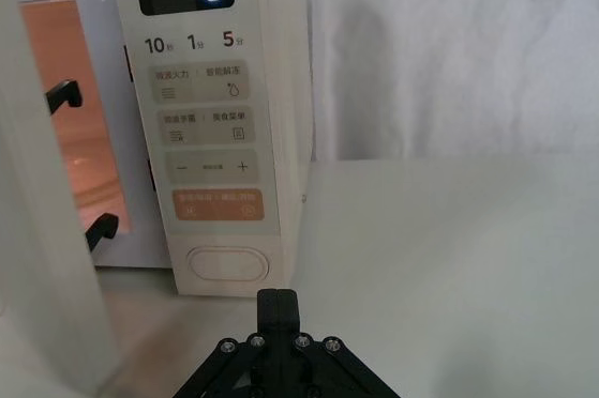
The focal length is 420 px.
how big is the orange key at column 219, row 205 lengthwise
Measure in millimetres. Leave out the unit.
58
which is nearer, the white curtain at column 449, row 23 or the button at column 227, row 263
button
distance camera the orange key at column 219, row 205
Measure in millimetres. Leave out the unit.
270
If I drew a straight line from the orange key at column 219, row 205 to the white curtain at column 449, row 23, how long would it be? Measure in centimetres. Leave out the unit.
41.8
